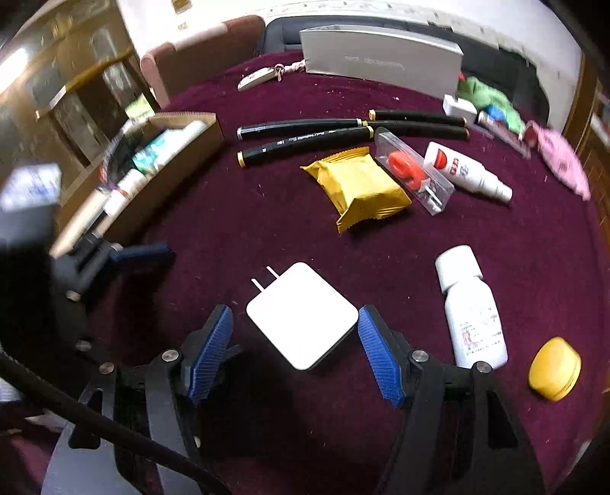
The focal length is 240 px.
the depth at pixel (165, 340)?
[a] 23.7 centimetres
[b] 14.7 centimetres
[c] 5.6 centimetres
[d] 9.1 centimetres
b

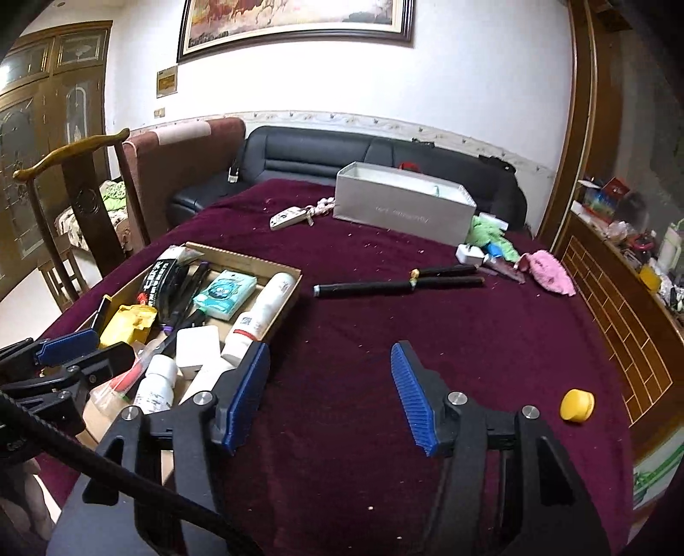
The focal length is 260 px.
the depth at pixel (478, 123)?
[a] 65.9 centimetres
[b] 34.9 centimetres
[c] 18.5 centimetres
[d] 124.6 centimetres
d

